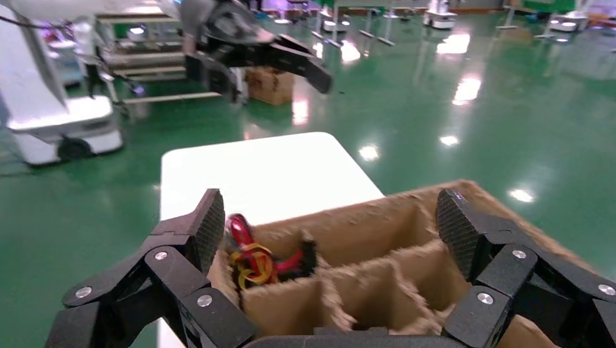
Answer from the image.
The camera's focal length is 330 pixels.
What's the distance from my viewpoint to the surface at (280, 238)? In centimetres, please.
41.9 centimetres
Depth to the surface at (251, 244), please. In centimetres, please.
38.4 centimetres
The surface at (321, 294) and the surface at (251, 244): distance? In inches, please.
3.8 inches
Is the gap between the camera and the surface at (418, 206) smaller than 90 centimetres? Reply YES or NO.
YES
